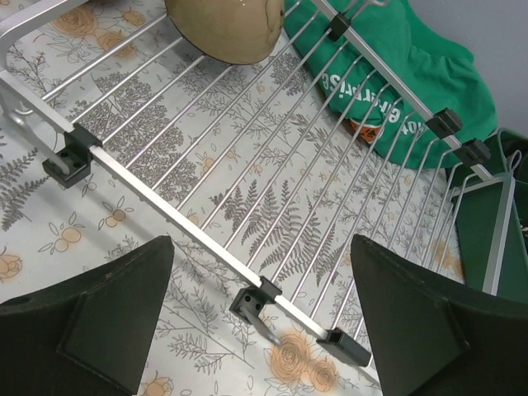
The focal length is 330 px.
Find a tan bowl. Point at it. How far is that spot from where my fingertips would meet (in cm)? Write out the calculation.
Where the fingertips would meet: at (261, 243), depth ~ 14.9 cm
Tan bowl: at (237, 32), depth ~ 26.8 cm
Forward = object depth - fingertip depth = 26.8 - 14.9 = 11.9 cm
Right of the fingertips ~ -2.1 cm
Down from the fingertips ~ -16.0 cm
Distance = sqrt(forward**2 + right**2 + down**2) = sqrt(11.9**2 + (-2.1)**2 + (-16.0)**2) = 20.1 cm
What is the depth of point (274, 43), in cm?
30.3
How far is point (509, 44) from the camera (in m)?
0.462
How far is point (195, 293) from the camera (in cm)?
27.3
